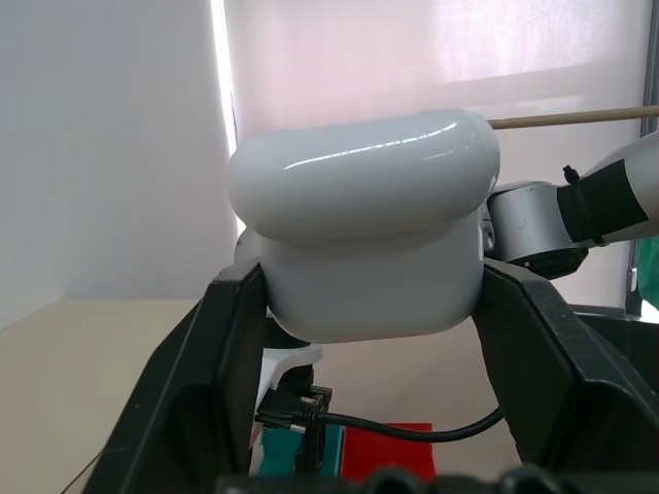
**Question:** how far between the white case at 361,237 and pixel 250,156
**Answer:** 0.027 meters.

**Question:** In three-dimensional space, how far apart are pixel 346,140 and pixel 371,171?
**Answer:** 0.008 meters.

**Question:** Length of the straight line joining pixel 261,323 and pixel 212,341?
**Answer:** 0.026 meters.

**Question:** Pixel 346,140 — depth?
**Answer:** 0.075 meters.

**Question:** Estimate how far from the lens the white case at 361,237 is.
**Answer:** 0.084 meters.

**Question:** Estimate depth: pixel 250,156.
**Answer:** 0.076 meters.

**Question:** What's the camera's distance to pixel 261,323?
**Answer:** 0.091 meters.

